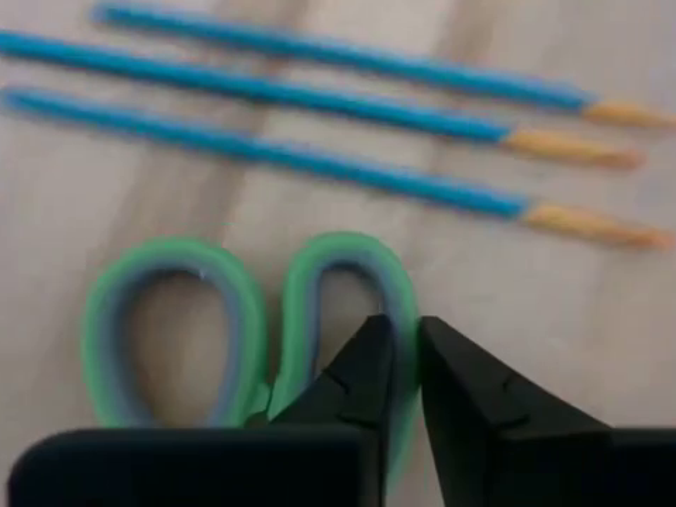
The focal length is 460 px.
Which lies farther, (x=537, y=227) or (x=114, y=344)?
(x=537, y=227)

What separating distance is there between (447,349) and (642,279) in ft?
0.258

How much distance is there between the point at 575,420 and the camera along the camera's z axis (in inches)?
2.27

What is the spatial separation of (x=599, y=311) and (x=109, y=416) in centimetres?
12.5

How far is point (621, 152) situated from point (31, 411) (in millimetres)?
167

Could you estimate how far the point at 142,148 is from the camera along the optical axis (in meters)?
0.115

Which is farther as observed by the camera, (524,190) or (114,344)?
(524,190)

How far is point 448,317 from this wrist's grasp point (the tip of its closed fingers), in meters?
0.015

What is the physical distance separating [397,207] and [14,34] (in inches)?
4.09

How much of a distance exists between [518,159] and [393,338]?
0.066 meters

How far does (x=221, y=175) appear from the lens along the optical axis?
0.380 feet

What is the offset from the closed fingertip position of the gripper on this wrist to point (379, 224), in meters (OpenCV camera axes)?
(-0.005, -0.027, 0.010)

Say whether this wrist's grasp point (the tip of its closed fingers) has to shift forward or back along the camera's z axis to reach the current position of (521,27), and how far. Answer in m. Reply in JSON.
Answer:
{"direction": "forward", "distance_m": 0.023}

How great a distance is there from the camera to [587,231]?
4.88 inches

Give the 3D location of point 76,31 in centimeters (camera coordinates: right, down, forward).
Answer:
(-6.6, -5.6, 11.8)

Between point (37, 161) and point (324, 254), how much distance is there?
7.3cm

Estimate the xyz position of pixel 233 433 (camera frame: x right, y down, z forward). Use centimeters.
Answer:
(-0.8, 1.4, 3.5)

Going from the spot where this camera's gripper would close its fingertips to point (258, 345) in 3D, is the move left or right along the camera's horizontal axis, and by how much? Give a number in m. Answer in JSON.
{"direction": "left", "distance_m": 0.033}

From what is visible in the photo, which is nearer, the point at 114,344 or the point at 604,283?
the point at 114,344

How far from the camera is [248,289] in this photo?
0.335 ft

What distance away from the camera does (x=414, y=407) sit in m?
0.106

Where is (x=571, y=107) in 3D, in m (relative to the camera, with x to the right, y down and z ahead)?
(0.068, -0.043, 0.129)

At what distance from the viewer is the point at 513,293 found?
0.121 m

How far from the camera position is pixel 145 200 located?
0.113 metres

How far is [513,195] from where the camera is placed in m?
0.124
